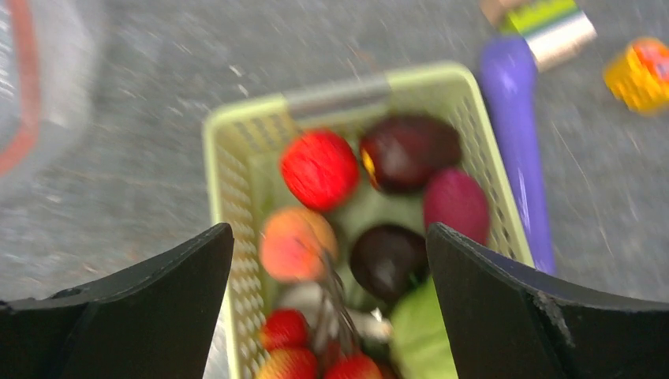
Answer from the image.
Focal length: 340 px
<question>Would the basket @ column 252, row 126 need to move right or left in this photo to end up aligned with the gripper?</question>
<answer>right</answer>
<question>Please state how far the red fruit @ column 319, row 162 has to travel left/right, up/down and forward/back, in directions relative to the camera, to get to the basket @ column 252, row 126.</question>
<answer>left: 5 centimetres / up: 3 centimetres / forward: 1 centimetre</answer>
